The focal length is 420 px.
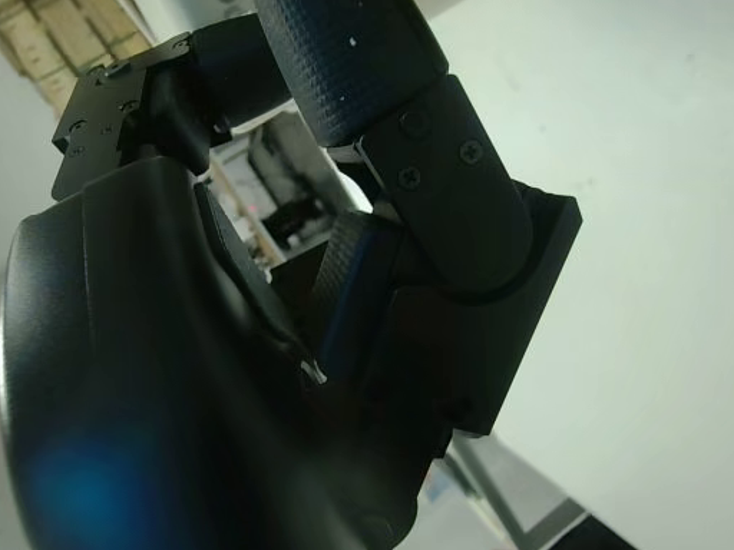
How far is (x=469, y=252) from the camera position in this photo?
7.4cm

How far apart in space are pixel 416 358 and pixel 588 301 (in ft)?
1.030

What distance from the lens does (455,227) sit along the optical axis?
0.074m

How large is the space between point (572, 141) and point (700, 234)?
0.083m

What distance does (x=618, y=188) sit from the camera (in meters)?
0.260

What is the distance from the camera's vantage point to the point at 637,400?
36.9 centimetres

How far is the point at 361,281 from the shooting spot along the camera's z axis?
7.5cm

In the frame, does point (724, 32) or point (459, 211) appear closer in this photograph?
point (459, 211)

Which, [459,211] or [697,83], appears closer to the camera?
[459,211]

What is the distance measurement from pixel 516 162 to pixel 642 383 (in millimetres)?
198

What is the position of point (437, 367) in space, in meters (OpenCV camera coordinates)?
(0.013, 0.017, 0.079)

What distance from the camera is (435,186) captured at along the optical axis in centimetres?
7.2

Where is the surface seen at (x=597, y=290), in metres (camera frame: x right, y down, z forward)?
(0.168, 0.011, 0.330)

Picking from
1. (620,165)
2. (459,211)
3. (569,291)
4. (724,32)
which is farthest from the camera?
(569,291)

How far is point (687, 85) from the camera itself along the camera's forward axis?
196 mm

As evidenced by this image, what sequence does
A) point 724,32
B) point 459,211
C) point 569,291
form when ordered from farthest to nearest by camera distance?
1. point 569,291
2. point 724,32
3. point 459,211

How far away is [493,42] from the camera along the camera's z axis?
26.8cm

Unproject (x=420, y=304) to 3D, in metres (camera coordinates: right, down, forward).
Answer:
(0.009, 0.005, 0.076)

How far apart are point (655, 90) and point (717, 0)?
4.5 cm

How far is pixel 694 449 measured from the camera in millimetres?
342

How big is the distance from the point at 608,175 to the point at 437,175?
0.231 metres

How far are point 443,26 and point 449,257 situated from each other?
28.0 centimetres

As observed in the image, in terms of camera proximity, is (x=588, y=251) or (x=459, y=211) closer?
(x=459, y=211)
